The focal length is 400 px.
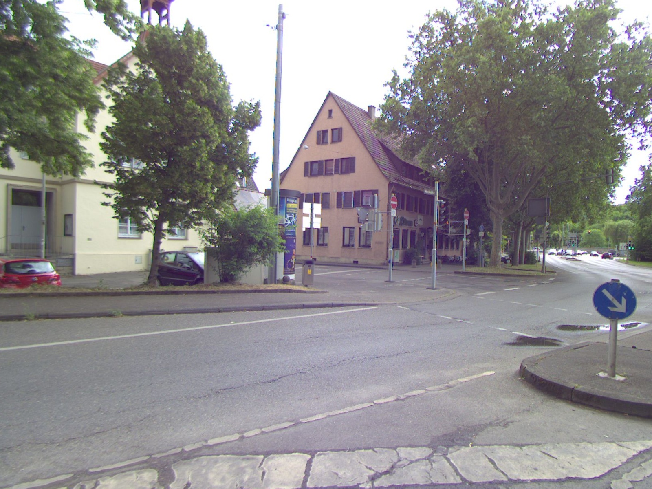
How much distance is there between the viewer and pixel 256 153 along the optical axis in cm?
1163

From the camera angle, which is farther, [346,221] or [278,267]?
[346,221]

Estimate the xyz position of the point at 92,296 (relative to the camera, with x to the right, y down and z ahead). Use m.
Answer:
(-5.08, 1.09, 9.03)

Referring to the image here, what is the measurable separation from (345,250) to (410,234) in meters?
6.66

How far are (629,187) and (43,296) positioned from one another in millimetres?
93757

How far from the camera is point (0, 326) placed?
6641 mm

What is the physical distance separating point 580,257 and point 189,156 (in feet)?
243

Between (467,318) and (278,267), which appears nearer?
(467,318)

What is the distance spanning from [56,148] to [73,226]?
8849 millimetres

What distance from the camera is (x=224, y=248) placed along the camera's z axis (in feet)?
38.8

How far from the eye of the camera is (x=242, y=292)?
10358 mm

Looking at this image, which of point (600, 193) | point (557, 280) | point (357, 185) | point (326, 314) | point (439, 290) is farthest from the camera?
point (600, 193)

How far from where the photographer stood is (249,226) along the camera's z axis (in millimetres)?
11597

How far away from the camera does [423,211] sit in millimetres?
38006

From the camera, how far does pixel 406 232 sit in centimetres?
3506

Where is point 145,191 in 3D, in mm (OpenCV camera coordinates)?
(-4307, -1220, 9851)

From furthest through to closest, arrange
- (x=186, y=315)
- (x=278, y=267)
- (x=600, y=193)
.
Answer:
(x=600, y=193) → (x=278, y=267) → (x=186, y=315)

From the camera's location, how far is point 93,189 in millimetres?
21315

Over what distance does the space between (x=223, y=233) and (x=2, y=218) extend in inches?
593

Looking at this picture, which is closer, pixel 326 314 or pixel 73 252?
pixel 326 314

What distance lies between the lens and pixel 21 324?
22.5 feet

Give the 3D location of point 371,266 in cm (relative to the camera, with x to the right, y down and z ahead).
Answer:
(312, 146, 2758)

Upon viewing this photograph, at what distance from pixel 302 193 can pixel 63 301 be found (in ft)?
96.5
